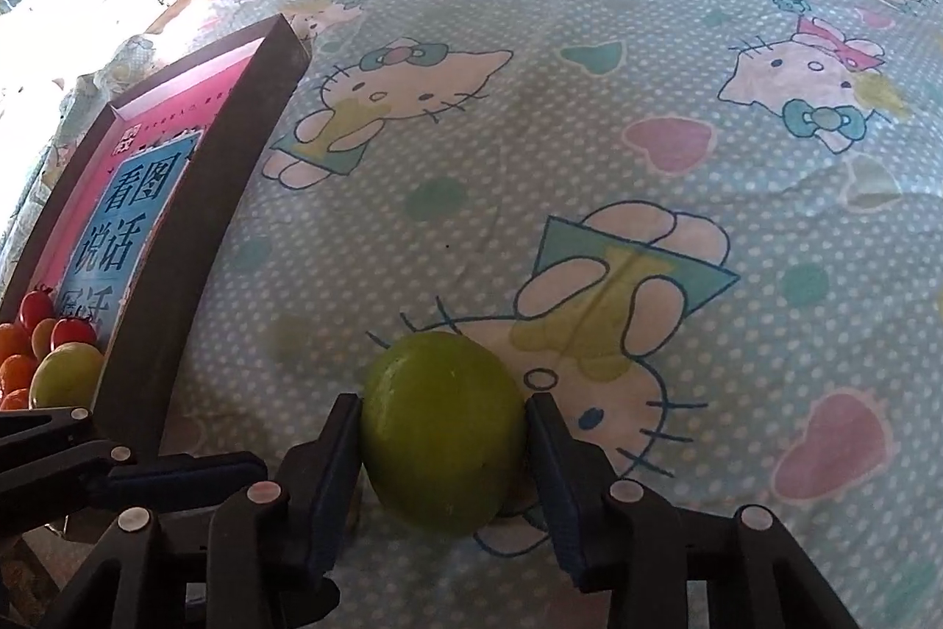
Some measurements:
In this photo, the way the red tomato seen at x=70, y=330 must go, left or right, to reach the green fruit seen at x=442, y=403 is right.
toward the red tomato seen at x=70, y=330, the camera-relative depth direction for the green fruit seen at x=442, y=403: farther
